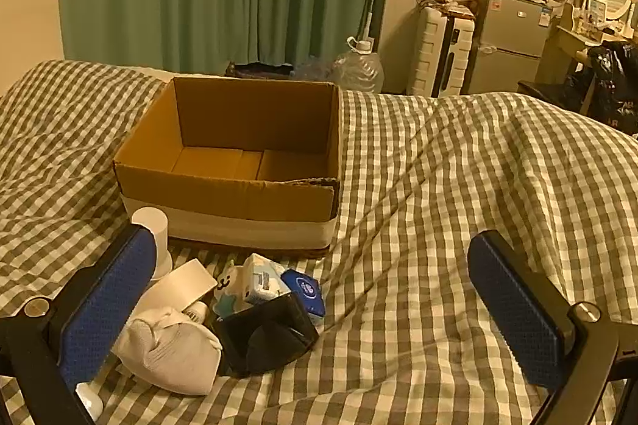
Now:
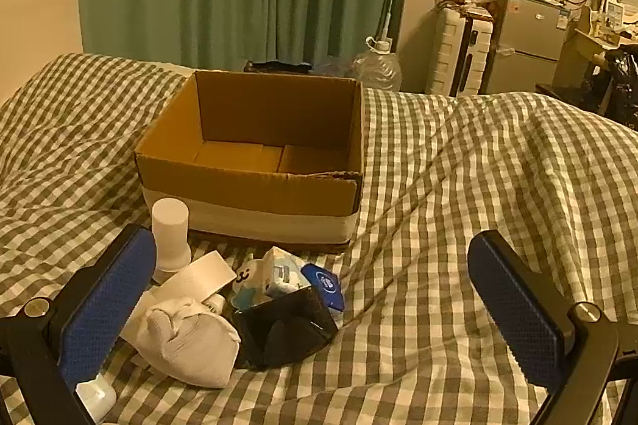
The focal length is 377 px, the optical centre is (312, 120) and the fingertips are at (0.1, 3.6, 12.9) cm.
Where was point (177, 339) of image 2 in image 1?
[159, 349]
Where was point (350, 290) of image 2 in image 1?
[331, 295]
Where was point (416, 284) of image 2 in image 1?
[396, 288]
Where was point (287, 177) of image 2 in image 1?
[265, 184]
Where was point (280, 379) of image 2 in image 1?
[262, 386]
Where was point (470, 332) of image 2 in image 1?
[450, 336]
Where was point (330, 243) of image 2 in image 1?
[310, 249]
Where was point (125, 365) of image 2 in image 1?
[111, 374]
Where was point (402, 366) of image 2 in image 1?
[382, 372]
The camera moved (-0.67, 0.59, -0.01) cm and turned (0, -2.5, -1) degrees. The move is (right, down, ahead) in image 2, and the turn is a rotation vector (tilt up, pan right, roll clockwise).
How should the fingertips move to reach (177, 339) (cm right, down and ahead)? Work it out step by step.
Match in image 1: (159, 349)
Lens distortion: too large to triangulate
Depth by eye ≈ 19.8 cm
Right of the camera ≈ -8.5 cm
Down from the camera ≈ 13.9 cm
From the fingertips = (right, down, depth) − fingertips = (-8.5, 13.9, 19.8) − (0.1, 3.6, 12.9) = (-8.6, 10.3, 6.9) cm
Would closing now pinch that exact spot? no
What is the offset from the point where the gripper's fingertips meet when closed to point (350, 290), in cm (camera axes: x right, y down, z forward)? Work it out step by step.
Match in image 1: (331, 295)
Lens distortion: too large to triangulate
Depth by eye ≈ 32.1 cm
Right of the camera ≈ 3.5 cm
Down from the camera ≈ 15.6 cm
From the fingertips = (right, down, depth) − fingertips = (3.5, 15.6, 32.1) − (0.1, 3.6, 12.9) = (3.4, 12.0, 19.2) cm
Would closing now pinch that exact spot? no
